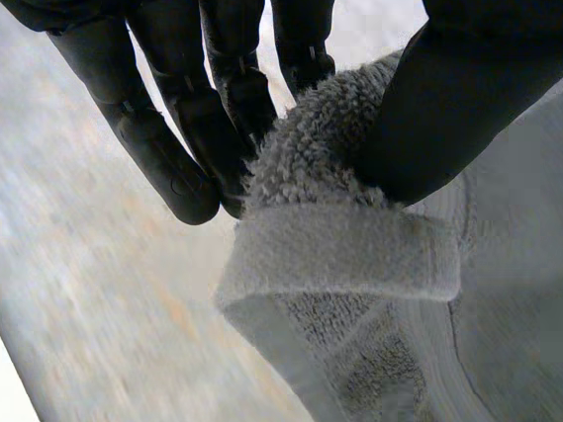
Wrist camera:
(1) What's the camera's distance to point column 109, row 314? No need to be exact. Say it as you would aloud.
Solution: Five hundred seventeen millimetres.
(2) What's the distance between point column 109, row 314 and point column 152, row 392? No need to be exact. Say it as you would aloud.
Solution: One hundred eighteen millimetres.
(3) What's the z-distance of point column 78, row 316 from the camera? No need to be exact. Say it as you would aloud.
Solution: Five hundred twenty-one millimetres.
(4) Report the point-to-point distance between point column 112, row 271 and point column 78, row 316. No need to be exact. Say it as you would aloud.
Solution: Seventy-five millimetres.
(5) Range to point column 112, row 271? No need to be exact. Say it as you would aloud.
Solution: Five hundred thirty millimetres.
